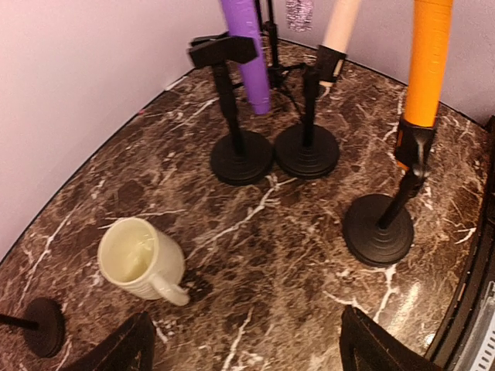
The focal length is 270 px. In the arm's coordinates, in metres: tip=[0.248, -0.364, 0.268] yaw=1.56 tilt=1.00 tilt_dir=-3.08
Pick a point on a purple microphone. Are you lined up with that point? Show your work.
Purple microphone: pixel (240, 11)
Spot straight below the gripper: (269, 335)
Error right in the picture ≈ 0.002 m
Error up in the picture ≈ 0.261 m
Picture right, in the arm's axes = (cos(yaw), sin(yaw)) = (cos(1.56), sin(1.56)) = (0.011, 1.000)
Picture up, in the arm's axes = (-sin(yaw), cos(yaw)) = (-1.000, 0.011)
Move = error right × picture right + error up × picture up = 0.002 × (0.011, 1.000) + 0.261 × (-1.000, 0.011) = (-0.261, 0.005) m
Goal = tip + move = (0.248, -0.364) + (-0.261, 0.005) = (-0.013, -0.359) m
Length of the move = √((-0.261)² + 0.005²) = 0.261 m
Lined up (within 0.02 m)? 0.261 ≥ 0.02, so no
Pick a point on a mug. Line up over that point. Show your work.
Mug: pixel (140, 259)
Spot straight below the gripper: (269, 335)
Error right in the picture ≈ -0.179 m
Error up in the picture ≈ 0.103 m
Picture right, in the arm's axes = (cos(yaw), sin(yaw)) = (cos(1.56), sin(1.56)) = (0.011, 1.000)
Picture up, in the arm's axes = (-sin(yaw), cos(yaw)) = (-1.000, 0.011)
Move = error right × picture right + error up × picture up = -0.179 × (0.011, 1.000) + 0.103 × (-1.000, 0.011) = (-0.105, -0.178) m
Goal = tip + move = (0.248, -0.364) + (-0.105, -0.178) = (0.143, -0.542) m
Length of the move = √((-0.105)² + (-0.178)²) = 0.207 m
Lined up before the move (within 0.02 m)? 0.207 ≥ 0.02, so no
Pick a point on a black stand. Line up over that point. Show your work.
Black stand: pixel (241, 158)
Spot straight below the gripper: (269, 335)
Error right in the picture ≈ -0.029 m
Error up in the picture ≈ 0.269 m
Picture right, in the arm's axes = (cos(yaw), sin(yaw)) = (cos(1.56), sin(1.56)) = (0.011, 1.000)
Picture up, in the arm's axes = (-sin(yaw), cos(yaw)) = (-1.000, 0.011)
Move = error right × picture right + error up × picture up = -0.029 × (0.011, 1.000) + 0.269 × (-1.000, 0.011) = (-0.269, -0.026) m
Goal = tip + move = (0.248, -0.364) + (-0.269, -0.026) = (-0.021, -0.390) m
Length of the move = √((-0.269)² + (-0.026)²) = 0.270 m
Lined up before the move (within 0.02 m)? 0.270 ≥ 0.02, so no
